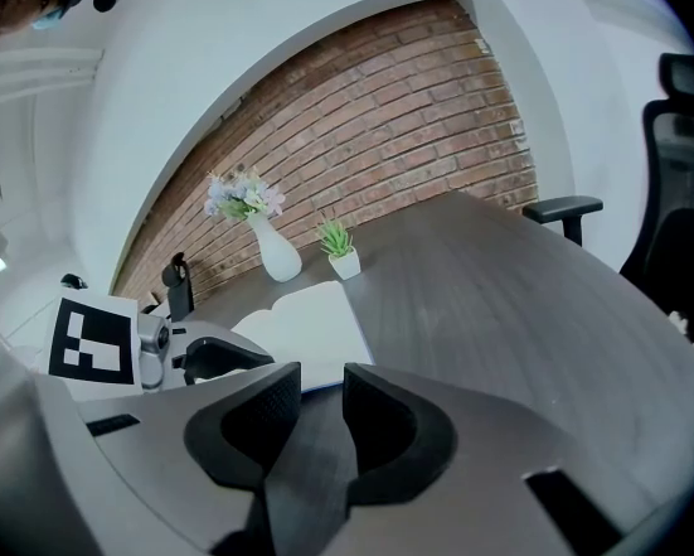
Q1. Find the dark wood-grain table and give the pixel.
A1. (493, 309)

